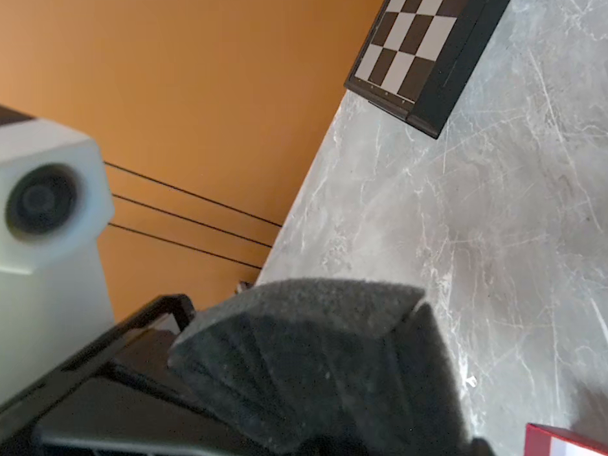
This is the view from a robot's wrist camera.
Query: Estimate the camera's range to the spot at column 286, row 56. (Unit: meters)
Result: 0.602 meters
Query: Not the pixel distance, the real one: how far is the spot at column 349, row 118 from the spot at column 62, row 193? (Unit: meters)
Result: 0.442 meters
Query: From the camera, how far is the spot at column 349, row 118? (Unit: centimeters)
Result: 54.3 centimeters
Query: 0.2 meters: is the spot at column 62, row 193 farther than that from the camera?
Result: No
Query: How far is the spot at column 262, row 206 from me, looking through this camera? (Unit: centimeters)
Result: 67.6 centimeters
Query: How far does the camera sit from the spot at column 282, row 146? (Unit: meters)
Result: 0.649 meters
